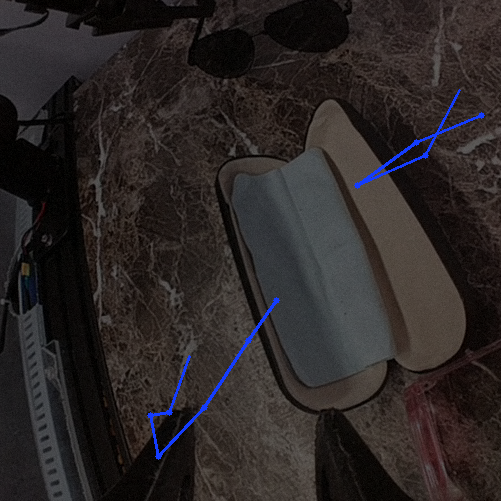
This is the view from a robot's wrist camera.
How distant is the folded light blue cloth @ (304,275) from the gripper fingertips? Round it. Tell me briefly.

Measured from the fingertips, the folded light blue cloth @ (304,275) is 0.13 meters away.

